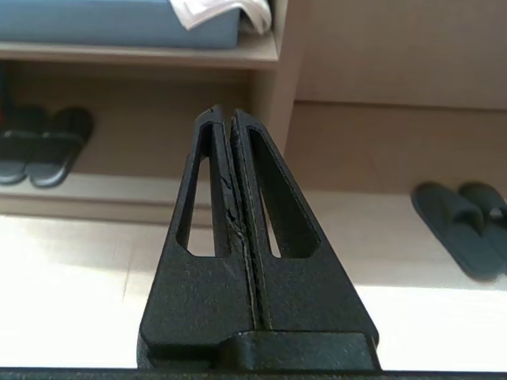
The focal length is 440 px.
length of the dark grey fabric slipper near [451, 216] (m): 0.25
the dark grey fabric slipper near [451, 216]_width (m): 0.11
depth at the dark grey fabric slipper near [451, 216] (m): 0.95
